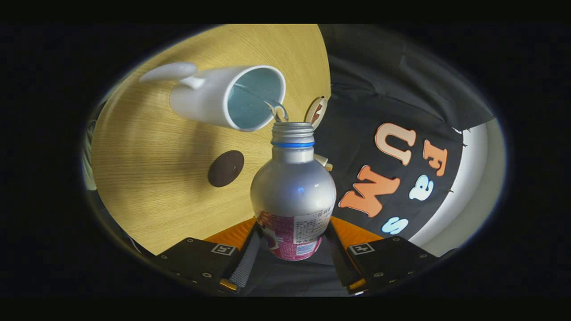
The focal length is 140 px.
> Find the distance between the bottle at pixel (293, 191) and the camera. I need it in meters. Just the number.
0.09
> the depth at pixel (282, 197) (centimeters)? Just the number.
9
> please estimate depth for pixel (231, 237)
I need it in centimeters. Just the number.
9
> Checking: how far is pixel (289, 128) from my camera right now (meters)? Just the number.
0.09
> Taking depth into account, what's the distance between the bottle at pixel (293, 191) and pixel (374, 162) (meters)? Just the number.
0.77
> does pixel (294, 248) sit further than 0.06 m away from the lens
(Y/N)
Y
